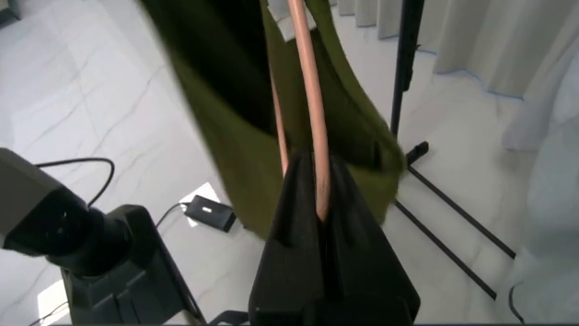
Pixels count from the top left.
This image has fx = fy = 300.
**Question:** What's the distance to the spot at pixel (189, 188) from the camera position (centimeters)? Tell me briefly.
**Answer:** Close to 133.0 cm.

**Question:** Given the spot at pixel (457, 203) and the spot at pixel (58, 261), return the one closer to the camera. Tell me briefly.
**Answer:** It looks like the spot at pixel (58, 261) is nearer.

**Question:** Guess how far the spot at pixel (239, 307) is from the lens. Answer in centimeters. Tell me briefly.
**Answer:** I'd say 101.8 cm.

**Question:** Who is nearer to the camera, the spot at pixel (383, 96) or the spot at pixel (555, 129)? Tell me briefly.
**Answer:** the spot at pixel (555, 129)

